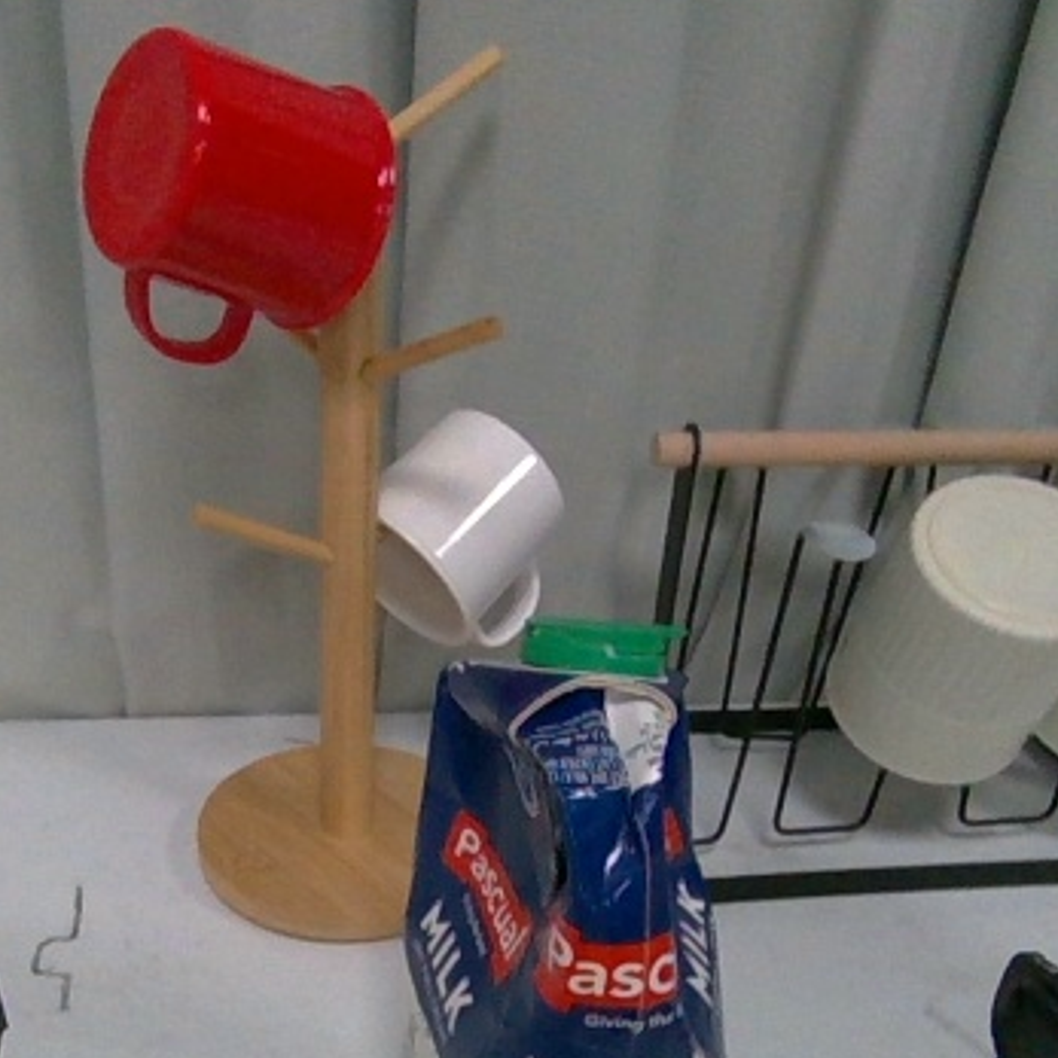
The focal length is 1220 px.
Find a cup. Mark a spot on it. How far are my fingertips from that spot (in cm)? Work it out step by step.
Where the fingertips would meet: at (471, 963), depth ≈ 10.2 cm
Cup: at (236, 175), depth ≈ 32.6 cm
Ahead = object depth − fingertip depth = 32.6 − 10.2 = 22.4 cm
Right of the fingertips ≈ -4.3 cm
Down from the fingertips ≈ -16.4 cm
Distance = √(ahead² + right² + down²) = √(22.4² + (-4.3)² + (-16.4)²) = 28.1 cm
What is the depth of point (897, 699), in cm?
45.1
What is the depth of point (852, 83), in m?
0.452
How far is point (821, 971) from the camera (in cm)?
46.4
